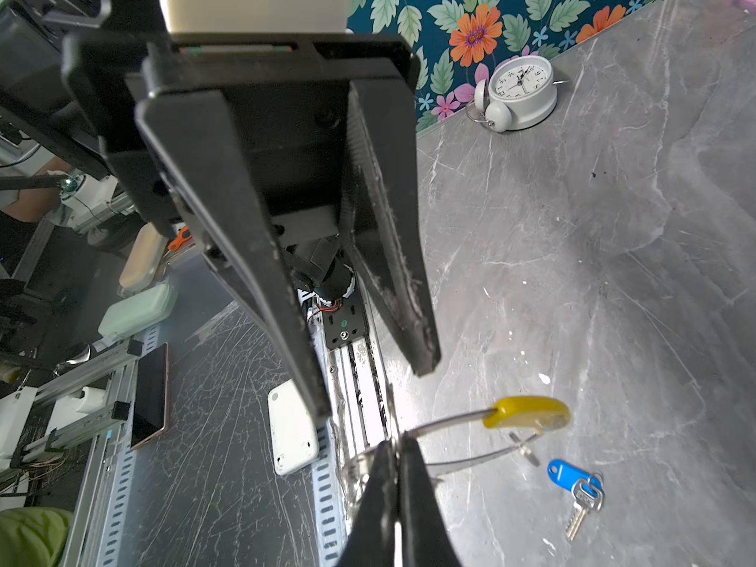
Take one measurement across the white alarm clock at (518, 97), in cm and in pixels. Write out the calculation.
Real size ≈ 12.4 cm
Edges: (503, 63), (531, 125)
Apparent size = √((531 - 503)² + (125 - 63)²) = 68 px
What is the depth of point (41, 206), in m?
1.04
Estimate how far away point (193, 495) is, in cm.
47.0
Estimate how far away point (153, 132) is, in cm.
7.2
